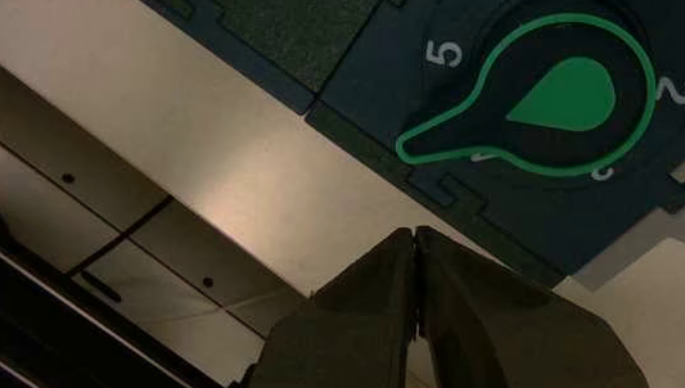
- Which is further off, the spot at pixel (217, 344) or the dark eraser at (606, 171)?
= not found
